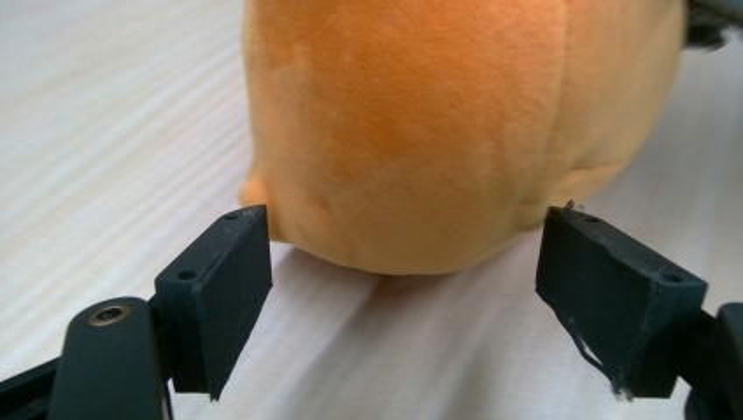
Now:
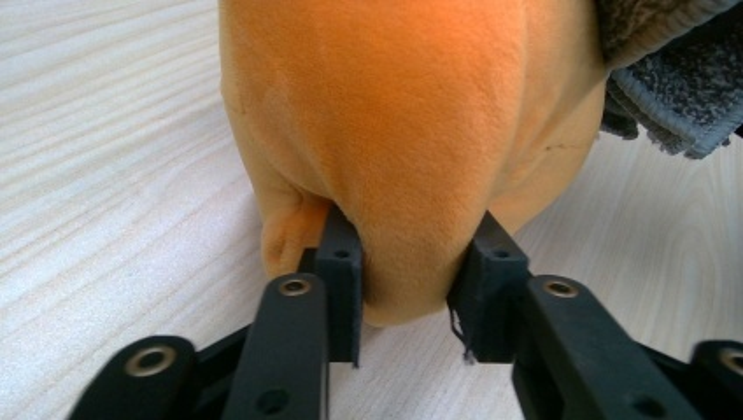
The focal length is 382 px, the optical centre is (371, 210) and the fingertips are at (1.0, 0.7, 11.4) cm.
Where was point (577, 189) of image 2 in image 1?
[671, 124]
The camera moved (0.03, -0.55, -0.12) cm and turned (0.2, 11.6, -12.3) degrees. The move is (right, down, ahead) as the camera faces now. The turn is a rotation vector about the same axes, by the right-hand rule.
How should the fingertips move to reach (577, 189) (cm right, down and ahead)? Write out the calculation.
Same point in image 1: (671, 124)
Lens distortion: small
Corrected for the turn = (671, 124) rotated by (-0.2, -11.6, 12.3) degrees = (571, 186)
Shift in x = 571 − 577 = -6 px, too small to triangulate
Depth by eye ≈ 22.0 cm
Right of the camera = (x − centre x) × depth ÷ focal length = (577 − 371) × 22.0 ÷ 382 = 11.9 cm
Down from the camera = (y − centre y) × depth ÷ focal length = (189 − 210) × 22.0 ÷ 382 = -1.2 cm
From the fingertips = (right, down, depth) − fingertips = (11.9, -1.2, 22.0) − (1.0, 0.7, 11.4) = (10.9, -1.9, 10.6) cm
Between the fingers? no
